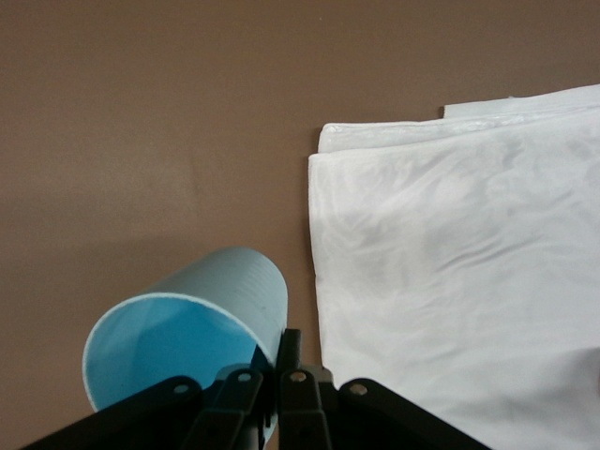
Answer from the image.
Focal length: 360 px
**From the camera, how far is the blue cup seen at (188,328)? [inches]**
8 inches

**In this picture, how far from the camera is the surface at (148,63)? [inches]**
13 inches

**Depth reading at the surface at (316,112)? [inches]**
13 inches

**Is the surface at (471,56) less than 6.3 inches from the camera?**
no

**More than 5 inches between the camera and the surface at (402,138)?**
yes

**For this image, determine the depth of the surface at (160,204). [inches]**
14 inches

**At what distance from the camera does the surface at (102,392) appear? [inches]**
5 inches

